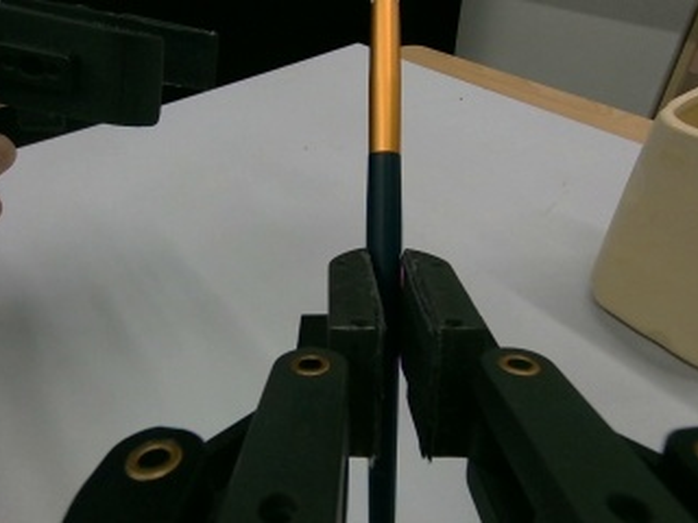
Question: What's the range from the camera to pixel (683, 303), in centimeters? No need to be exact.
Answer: 21

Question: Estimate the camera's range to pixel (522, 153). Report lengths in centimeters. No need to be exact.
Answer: 38

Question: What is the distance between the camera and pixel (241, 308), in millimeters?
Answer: 268

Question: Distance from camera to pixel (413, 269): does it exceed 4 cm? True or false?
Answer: True

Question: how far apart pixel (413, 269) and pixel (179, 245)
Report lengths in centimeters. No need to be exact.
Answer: 26

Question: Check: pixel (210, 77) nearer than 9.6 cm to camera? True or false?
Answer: False

